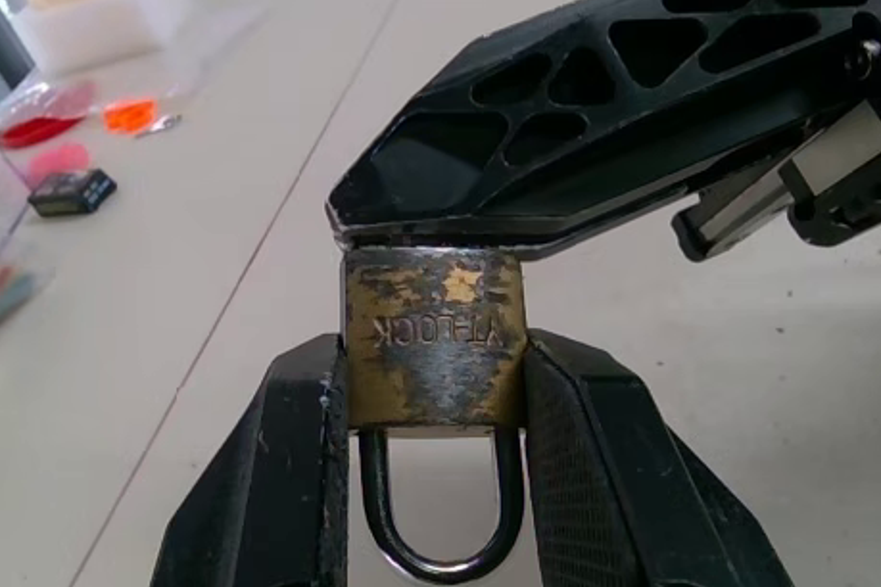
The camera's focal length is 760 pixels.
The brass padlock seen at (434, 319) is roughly one inch across.
